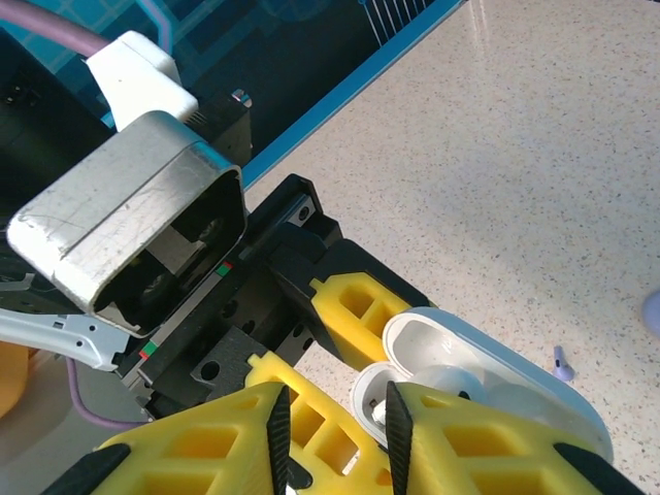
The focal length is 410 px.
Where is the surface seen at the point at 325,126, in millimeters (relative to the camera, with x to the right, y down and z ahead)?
(-11, -219, 706)

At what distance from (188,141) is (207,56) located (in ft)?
2.06

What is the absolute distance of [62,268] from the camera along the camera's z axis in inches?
2.86

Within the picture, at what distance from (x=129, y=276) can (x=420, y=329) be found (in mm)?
74

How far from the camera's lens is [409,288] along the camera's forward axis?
0.439 feet

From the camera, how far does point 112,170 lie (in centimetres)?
7.8

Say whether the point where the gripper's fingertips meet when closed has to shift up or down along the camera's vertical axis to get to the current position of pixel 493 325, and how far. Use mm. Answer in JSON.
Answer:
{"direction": "down", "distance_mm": 44}

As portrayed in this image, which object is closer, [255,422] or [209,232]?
[255,422]

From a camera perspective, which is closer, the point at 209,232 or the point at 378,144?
the point at 209,232

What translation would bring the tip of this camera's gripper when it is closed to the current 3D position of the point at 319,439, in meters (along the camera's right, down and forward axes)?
(-0.005, 0.019, 0.021)

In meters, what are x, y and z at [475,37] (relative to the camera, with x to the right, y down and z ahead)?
(0.235, -0.349, 0.652)

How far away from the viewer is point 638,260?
0.40 m

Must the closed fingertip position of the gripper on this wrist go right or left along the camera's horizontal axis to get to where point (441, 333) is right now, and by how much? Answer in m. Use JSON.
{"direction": "right", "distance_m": 0.028}

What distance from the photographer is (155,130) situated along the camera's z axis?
83 millimetres

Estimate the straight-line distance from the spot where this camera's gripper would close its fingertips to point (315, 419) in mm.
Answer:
30

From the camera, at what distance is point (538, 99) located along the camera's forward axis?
1.777 ft

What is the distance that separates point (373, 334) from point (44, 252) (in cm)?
8.9

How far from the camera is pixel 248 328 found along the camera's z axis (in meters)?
0.15

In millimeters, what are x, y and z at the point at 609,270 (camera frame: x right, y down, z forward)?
(282, 19, 405)

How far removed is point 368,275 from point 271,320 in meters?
0.05

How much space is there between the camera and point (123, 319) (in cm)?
9.6

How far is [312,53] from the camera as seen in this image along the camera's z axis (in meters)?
0.70

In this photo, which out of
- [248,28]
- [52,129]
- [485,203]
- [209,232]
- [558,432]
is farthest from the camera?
[248,28]

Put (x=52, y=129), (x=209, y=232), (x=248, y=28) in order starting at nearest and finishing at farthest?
(x=209, y=232), (x=52, y=129), (x=248, y=28)

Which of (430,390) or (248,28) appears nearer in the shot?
(430,390)

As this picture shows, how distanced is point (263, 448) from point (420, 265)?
0.45m

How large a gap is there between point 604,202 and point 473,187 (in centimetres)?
14.5
